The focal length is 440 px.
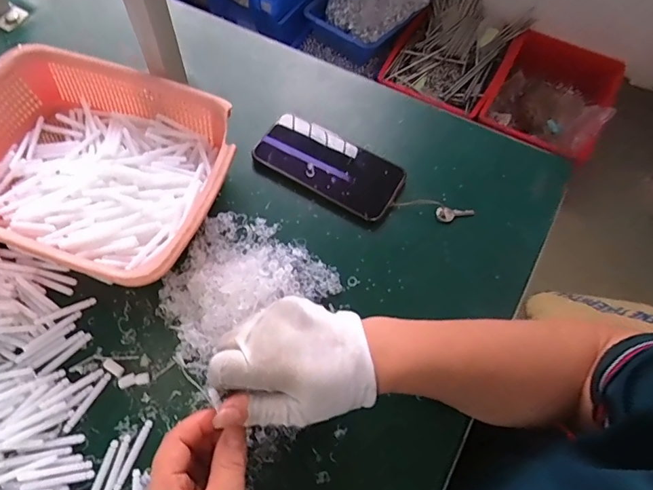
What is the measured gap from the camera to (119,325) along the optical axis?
1.348 feet

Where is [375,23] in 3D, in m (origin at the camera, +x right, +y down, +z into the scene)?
(0.133, -0.634, 1.278)

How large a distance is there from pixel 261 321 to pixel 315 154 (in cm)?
22.2

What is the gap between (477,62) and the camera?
4.212 ft

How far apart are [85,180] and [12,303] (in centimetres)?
14.1

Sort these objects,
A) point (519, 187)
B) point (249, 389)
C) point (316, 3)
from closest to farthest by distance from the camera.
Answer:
1. point (249, 389)
2. point (519, 187)
3. point (316, 3)

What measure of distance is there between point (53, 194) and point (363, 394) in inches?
14.36

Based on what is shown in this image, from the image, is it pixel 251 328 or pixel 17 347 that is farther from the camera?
pixel 17 347

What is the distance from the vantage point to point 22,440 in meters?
0.359

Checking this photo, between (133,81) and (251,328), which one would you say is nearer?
(251,328)

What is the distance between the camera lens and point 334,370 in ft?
1.054

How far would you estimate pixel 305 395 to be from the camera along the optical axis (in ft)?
1.025

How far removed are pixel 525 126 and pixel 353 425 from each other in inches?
48.55

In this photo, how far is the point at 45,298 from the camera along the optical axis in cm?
41.3

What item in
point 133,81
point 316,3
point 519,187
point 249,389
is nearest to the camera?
point 249,389

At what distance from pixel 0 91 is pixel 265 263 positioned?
34.9 centimetres

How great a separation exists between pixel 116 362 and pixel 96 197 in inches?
6.49

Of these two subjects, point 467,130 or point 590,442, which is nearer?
point 590,442

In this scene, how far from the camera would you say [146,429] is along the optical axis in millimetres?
381

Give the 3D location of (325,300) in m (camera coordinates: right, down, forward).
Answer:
(-0.004, 0.054, 0.438)

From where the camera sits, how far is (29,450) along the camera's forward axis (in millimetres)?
359

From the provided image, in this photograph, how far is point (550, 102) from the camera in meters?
1.291

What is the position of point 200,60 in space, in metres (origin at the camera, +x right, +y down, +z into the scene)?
(-0.163, -0.237, 0.543)
